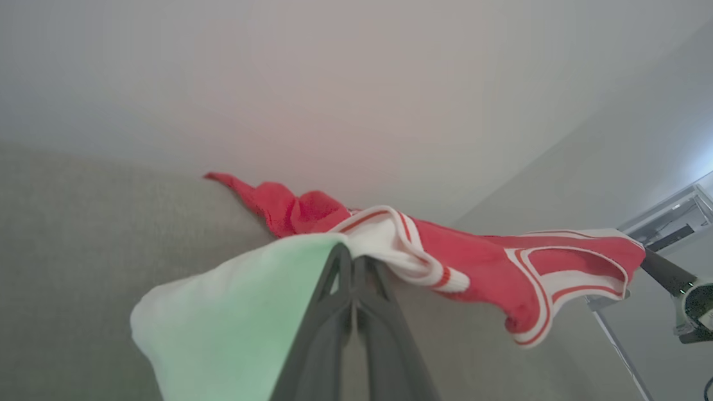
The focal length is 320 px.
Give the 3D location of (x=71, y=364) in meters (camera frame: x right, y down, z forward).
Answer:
(-0.147, 0.085, 0.156)

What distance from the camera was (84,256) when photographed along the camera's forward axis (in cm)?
19.4

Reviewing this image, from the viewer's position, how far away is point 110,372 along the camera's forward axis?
0.162 m

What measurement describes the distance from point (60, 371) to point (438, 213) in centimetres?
53.3

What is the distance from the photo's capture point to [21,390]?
138 millimetres

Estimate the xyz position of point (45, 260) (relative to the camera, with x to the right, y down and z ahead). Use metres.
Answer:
(-0.185, 0.036, 0.180)

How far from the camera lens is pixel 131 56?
27.2 cm

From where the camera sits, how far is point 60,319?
16.6 cm

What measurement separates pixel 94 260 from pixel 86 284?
1.7 cm

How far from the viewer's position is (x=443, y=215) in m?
0.597

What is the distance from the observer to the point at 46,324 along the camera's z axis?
6.32 inches

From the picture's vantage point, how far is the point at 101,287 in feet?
0.615

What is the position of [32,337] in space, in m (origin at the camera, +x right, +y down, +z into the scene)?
(-0.167, 0.071, 0.154)

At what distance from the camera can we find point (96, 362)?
162 mm
